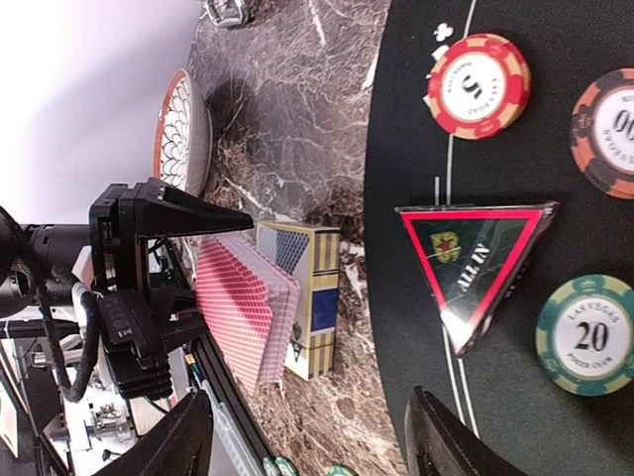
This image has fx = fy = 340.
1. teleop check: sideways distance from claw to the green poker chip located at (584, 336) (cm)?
Right by 8.6 centimeters
